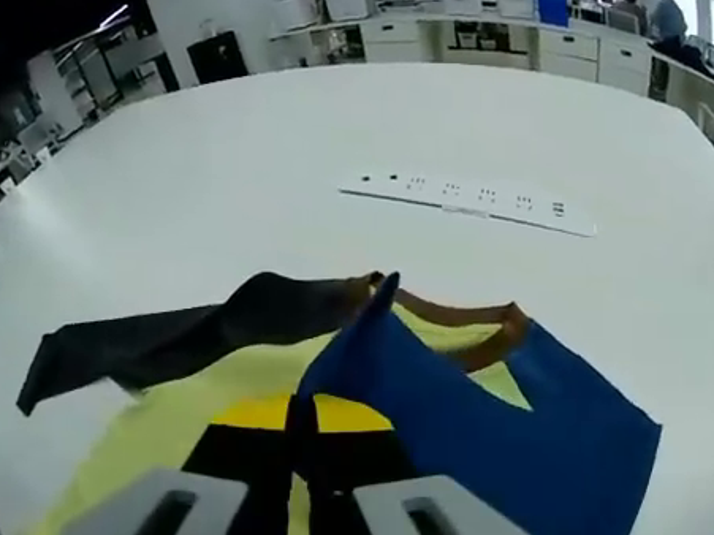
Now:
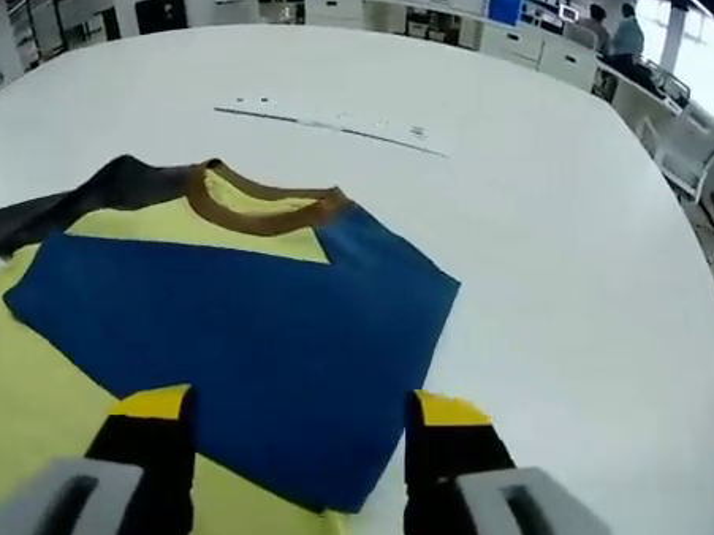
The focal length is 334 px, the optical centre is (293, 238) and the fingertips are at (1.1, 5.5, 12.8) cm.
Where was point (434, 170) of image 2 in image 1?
[584, 257]
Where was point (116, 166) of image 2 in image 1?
[258, 287]
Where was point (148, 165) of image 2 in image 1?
[292, 279]
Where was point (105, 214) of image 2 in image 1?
[258, 352]
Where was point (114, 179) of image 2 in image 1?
[261, 304]
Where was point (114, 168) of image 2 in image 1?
[256, 290]
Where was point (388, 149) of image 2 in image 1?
[538, 236]
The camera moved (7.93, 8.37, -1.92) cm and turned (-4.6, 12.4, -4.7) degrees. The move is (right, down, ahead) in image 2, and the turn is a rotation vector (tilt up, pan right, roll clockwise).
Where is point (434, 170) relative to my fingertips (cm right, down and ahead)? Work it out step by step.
Match in image 1: (584, 257)
Lens distortion: too large to triangulate
Depth by eye ≈ 29.7 cm
Right of the camera ≈ 13.6 cm
Down from the camera ≈ -6.6 cm
Offset = (right, down, depth) - fingertips = (13.6, -6.6, 29.7) - (1.1, 5.5, 12.8) = (12.5, -12.1, 16.9) cm
Between the fingers? no
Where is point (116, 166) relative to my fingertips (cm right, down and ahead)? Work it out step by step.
Match in image 1: (258, 287)
Lens distortion: too large to triangulate
Depth by eye ≈ 28.1 cm
Right of the camera ≈ -16.9 cm
Down from the camera ≈ -6.9 cm
Offset = (right, down, depth) - fingertips = (-16.9, -6.9, 28.1) - (1.1, 5.5, 12.8) = (-18.0, -12.4, 15.3) cm
Between the fingers? no
